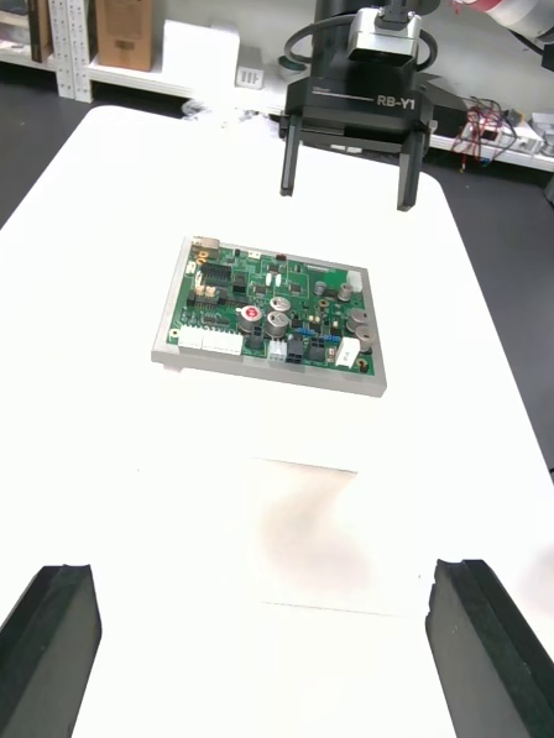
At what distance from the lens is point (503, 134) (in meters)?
2.599

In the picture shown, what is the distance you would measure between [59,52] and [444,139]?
196.9 centimetres

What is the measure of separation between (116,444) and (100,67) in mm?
2432

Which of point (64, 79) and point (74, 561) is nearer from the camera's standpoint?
point (74, 561)

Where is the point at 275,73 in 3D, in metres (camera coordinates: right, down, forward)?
(-0.010, -1.628, 2.615)

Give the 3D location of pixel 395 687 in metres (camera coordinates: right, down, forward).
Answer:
(0.097, 0.261, 0.398)

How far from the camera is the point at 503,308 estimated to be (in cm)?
194.9

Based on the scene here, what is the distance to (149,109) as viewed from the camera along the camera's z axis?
2.360 m

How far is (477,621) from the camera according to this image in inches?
3.58

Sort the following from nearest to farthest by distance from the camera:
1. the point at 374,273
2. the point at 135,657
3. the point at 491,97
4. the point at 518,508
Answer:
1. the point at 135,657
2. the point at 518,508
3. the point at 374,273
4. the point at 491,97

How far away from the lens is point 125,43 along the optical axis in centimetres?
221.3

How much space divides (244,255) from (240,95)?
2275mm

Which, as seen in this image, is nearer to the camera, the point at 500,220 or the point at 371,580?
the point at 371,580

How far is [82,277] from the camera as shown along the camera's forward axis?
2.066ft

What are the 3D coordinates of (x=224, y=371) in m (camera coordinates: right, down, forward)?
(-0.042, 0.002, 0.392)

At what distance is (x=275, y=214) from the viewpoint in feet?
2.717

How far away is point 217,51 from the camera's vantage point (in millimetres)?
2241

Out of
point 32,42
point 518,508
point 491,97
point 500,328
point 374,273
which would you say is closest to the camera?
point 518,508

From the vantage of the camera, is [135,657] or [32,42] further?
[32,42]

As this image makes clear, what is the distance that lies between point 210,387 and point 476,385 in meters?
0.398

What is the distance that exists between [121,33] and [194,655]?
2611 mm

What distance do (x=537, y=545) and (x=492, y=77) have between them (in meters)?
3.045

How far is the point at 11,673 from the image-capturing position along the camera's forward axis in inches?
3.20
